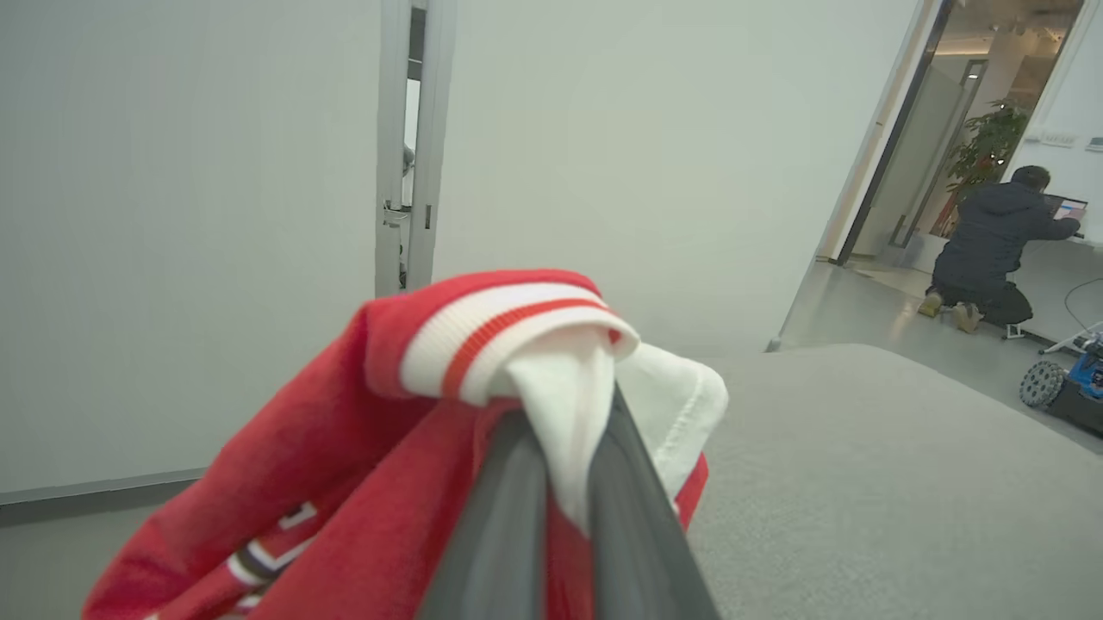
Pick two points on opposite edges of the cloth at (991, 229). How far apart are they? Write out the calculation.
Actual span ≈ 43.4 cm
Endpoints: (968, 198), (1018, 265)
Span in the image = √((1018 - 968)² + (265 - 198)²) = 84 px
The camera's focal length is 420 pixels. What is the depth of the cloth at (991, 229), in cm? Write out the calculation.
Distance = focal length × actual span / span in the image = 420 × 43.4 / 84 = 217.0 cm
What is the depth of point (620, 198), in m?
0.73
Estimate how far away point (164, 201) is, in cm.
48.4
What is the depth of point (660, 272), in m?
0.85
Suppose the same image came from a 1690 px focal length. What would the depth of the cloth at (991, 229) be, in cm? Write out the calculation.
Distance = focal length × actual span / span in the image = 1690 × 43.4 / 84 = 873.2 cm
